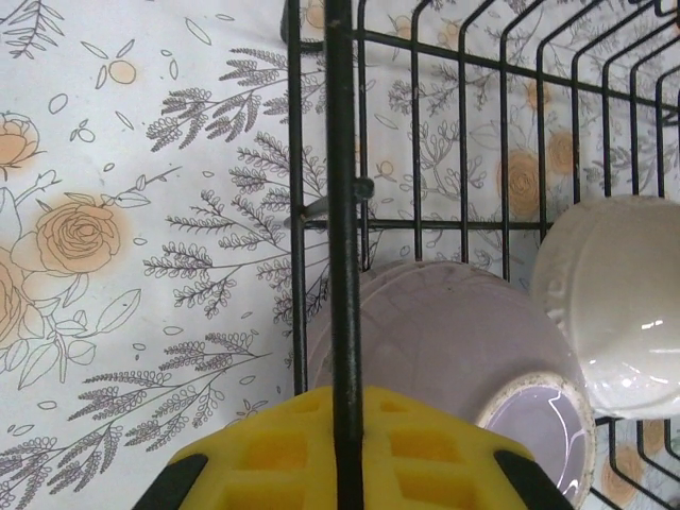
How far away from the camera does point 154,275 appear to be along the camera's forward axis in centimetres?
16.1

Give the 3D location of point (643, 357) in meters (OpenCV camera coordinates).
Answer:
(0.119, 0.040, 0.162)

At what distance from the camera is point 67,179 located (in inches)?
5.91

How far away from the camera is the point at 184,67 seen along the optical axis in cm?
16.7

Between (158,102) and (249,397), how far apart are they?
0.126 m

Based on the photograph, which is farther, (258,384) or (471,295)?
(258,384)

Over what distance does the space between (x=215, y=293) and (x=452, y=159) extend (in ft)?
0.453

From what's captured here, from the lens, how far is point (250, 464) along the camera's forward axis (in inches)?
2.70

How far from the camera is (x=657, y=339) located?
0.160 m

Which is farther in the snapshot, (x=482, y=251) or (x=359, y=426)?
(x=482, y=251)

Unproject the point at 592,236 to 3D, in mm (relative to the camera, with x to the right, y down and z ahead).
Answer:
(112, -9, 184)

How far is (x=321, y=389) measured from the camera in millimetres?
88

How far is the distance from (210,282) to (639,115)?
0.304 m

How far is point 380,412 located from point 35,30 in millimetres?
176

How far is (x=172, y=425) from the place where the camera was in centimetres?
16.2

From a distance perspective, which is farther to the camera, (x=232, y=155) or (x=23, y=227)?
(x=232, y=155)

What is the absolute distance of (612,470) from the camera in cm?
26.3

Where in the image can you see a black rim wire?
[342,213]
